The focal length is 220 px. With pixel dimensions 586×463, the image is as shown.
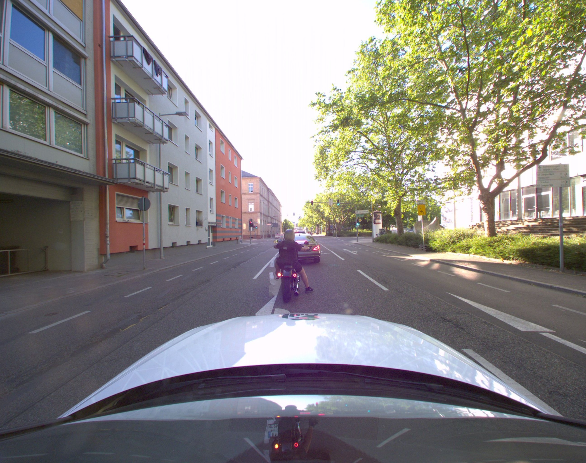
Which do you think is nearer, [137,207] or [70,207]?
[70,207]

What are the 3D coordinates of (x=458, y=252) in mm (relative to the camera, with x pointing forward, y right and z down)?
(12301, 9035, 1232)

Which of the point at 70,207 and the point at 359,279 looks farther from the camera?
the point at 70,207

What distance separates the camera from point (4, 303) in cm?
522

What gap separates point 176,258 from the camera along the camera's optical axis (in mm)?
13278

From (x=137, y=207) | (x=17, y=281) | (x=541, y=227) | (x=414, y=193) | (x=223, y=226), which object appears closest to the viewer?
(x=17, y=281)

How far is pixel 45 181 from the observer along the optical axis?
7.52m

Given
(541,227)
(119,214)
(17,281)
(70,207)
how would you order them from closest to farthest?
(17,281), (70,207), (119,214), (541,227)

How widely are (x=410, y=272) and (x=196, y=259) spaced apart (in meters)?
11.5

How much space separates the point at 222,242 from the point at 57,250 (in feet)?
50.2

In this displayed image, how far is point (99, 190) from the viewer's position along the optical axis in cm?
948

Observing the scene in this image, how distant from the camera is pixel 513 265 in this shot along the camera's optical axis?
841 centimetres

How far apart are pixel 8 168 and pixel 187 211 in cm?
1045

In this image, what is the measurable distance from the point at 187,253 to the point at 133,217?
4.73 meters

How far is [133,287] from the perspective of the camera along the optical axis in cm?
662

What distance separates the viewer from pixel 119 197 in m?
10.8

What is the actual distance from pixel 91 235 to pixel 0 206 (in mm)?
3866

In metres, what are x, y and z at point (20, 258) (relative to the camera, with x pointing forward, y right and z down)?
(9.07, -11.45, 1.16)

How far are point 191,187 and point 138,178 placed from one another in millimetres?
7189

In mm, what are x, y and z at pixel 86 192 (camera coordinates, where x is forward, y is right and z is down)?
(8947, -8609, -1511)

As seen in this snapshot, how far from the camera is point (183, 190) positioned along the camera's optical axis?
53.0 ft

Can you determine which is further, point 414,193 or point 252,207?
point 252,207

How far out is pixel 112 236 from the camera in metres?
9.96
